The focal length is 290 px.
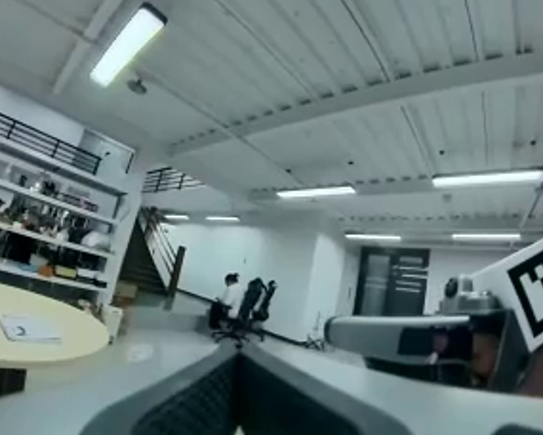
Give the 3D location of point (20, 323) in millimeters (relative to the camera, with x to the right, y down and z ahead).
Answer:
(-873, 388, 768)

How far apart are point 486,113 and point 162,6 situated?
2.976 m

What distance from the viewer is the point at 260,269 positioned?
229.57 inches

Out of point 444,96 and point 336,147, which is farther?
point 336,147

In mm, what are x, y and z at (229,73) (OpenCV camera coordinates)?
(-382, -1369, 2519)

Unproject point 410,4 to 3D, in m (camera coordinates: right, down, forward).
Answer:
(0.931, -1.357, 1.520)

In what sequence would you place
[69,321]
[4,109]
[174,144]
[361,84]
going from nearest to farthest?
[69,321]
[361,84]
[174,144]
[4,109]

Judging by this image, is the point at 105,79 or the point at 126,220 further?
the point at 126,220

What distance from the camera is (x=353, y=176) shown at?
4327 mm

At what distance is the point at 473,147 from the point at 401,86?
1.436 meters

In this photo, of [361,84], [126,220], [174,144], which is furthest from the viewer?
[174,144]

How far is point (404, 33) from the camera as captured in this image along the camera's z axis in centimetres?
176.2

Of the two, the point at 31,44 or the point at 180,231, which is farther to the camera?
the point at 180,231

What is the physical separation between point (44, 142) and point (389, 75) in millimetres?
9156

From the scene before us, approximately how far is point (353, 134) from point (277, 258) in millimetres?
3193

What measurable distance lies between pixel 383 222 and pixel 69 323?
5807 millimetres

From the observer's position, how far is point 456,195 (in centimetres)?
417.3

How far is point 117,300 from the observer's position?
12.877ft

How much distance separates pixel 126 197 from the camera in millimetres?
3624

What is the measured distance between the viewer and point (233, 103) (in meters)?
3.014

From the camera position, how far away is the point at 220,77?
2.583 m

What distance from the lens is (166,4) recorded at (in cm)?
176.2

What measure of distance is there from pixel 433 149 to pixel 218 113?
2585 mm
